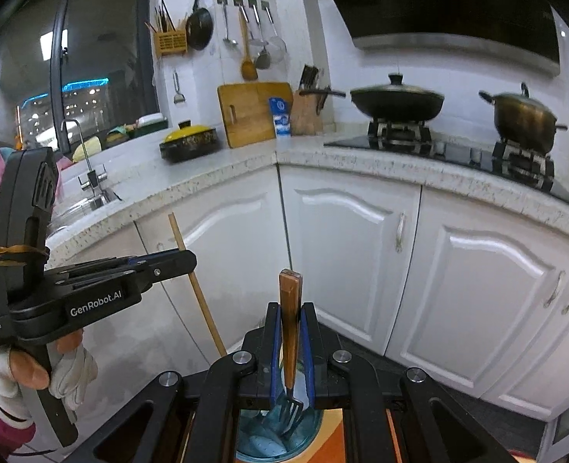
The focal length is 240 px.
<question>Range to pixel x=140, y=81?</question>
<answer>about 86.4 cm</answer>
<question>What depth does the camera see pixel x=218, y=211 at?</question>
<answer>about 64.3 cm</answer>
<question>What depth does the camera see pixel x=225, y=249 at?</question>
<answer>about 69.2 cm</answer>
